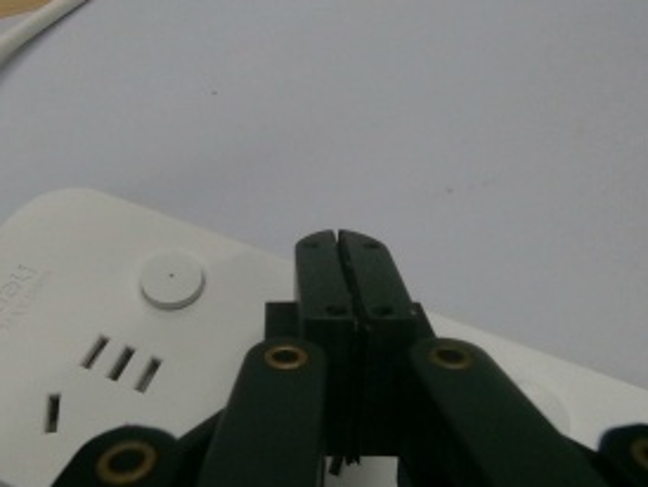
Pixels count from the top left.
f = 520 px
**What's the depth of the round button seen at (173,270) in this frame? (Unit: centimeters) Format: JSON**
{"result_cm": 11.9}

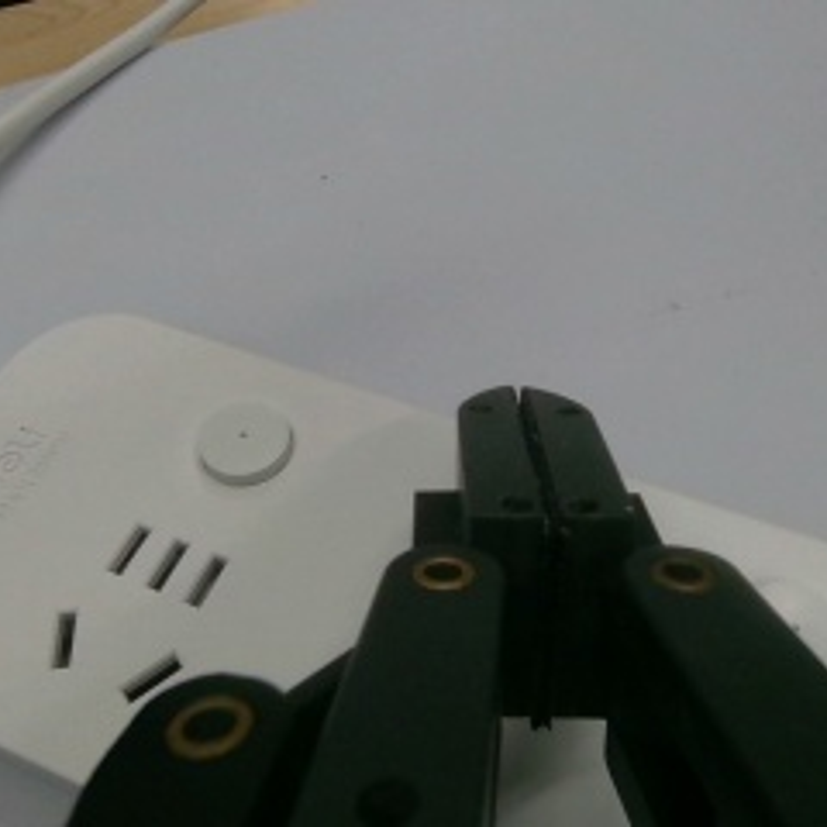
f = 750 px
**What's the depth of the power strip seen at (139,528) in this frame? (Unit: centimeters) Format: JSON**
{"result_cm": 10.9}

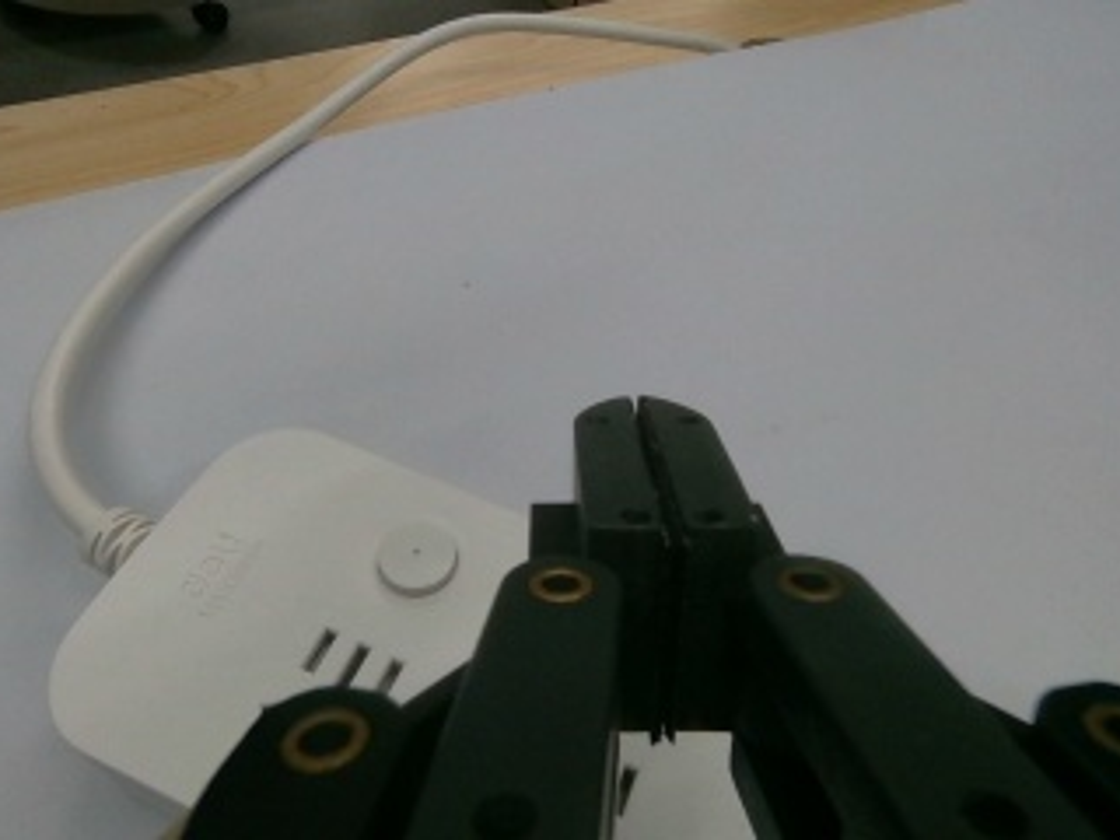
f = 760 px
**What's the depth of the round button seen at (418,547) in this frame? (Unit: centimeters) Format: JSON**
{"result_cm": 13.8}

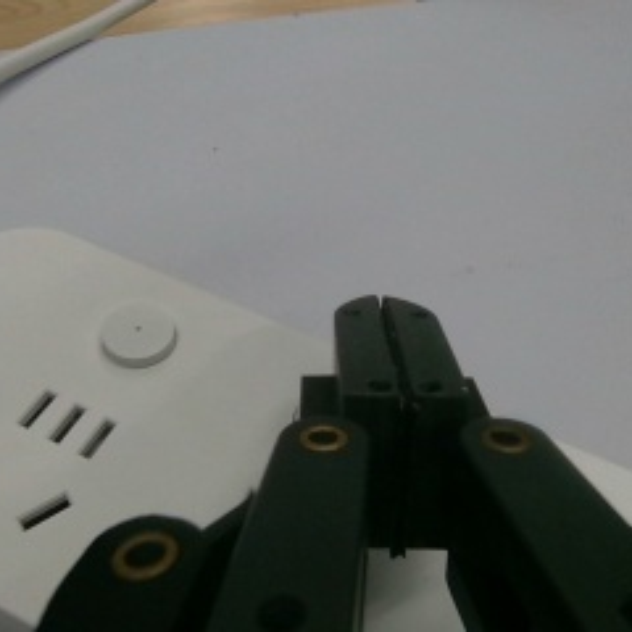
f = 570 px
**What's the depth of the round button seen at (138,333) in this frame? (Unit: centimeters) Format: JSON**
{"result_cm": 11.2}

